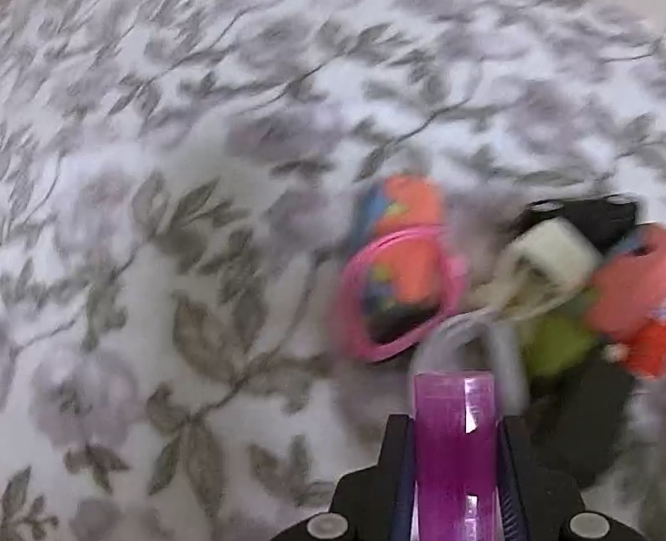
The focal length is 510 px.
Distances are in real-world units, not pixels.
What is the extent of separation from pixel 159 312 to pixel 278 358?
7.2 centimetres

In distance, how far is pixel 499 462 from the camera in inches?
4.30

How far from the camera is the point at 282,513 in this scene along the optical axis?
20.1 cm

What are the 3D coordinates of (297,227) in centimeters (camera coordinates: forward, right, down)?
(27.4, -1.9, -2.3)

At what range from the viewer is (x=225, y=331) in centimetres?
24.8

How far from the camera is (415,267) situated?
23.1cm

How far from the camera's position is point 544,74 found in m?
0.32

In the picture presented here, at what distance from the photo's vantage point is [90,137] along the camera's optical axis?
1.109 feet

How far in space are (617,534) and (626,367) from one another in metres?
0.16

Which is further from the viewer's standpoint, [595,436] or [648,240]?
[648,240]

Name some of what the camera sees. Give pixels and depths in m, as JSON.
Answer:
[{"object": "grey leaf-print cover", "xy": [121, 245], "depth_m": 0.282}, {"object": "purple tube", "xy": [454, 510], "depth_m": 0.109}]

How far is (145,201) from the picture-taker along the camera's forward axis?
29.7 centimetres

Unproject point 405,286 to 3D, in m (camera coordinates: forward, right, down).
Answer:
(0.229, 0.033, 0.007)

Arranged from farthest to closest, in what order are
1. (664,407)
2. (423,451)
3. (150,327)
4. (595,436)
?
(150,327)
(664,407)
(595,436)
(423,451)

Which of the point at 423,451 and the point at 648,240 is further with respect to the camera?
the point at 648,240

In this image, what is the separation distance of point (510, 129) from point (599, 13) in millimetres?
201

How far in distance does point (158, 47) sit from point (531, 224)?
0.34m

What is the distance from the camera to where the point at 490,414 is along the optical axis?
0.11 metres
